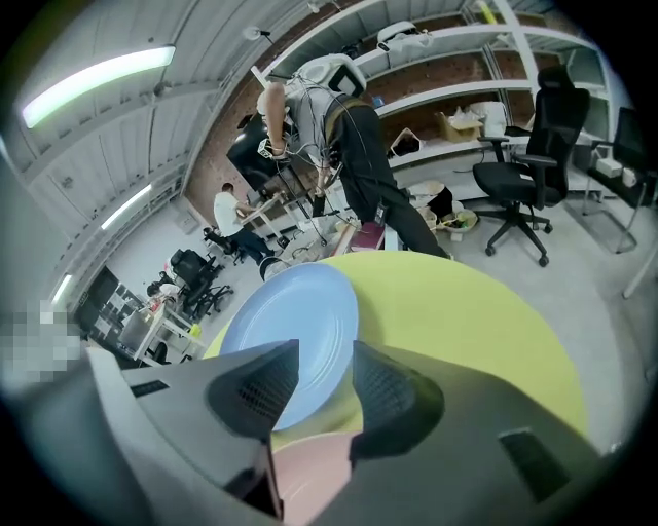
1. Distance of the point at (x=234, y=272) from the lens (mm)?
3049 millimetres.
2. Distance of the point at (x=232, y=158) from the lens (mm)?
1707 millimetres.
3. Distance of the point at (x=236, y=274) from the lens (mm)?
2904 millimetres.
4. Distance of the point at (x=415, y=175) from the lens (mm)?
1465 millimetres.
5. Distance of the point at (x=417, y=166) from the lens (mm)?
1400 millimetres.
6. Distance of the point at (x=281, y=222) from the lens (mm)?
2829 millimetres.
